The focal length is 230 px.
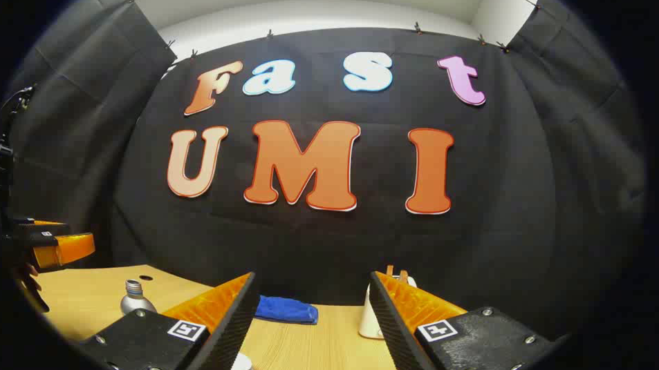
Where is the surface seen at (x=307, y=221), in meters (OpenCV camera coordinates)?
(-0.065, 0.126, 0.651)

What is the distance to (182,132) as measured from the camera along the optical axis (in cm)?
79.4

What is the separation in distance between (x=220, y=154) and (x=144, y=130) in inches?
24.45

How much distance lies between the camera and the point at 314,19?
99.4 cm

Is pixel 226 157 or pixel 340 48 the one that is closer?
pixel 226 157

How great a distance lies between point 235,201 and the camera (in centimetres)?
68.7

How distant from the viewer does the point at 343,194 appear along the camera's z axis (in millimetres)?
644

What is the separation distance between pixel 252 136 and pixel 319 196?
34.6 cm

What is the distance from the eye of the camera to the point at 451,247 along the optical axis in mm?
579

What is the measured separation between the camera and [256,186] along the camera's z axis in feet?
2.255

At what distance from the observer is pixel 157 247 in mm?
673

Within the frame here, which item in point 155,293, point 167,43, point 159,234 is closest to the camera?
point 155,293

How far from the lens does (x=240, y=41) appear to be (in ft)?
3.474

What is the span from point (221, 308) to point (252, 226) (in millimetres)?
611

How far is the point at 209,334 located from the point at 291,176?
0.627m

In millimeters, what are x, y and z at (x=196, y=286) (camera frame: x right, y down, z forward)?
(-477, 430, 621)

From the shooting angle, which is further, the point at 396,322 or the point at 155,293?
the point at 155,293

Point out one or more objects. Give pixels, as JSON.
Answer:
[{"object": "white lidded teacup", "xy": [238, 368]}]
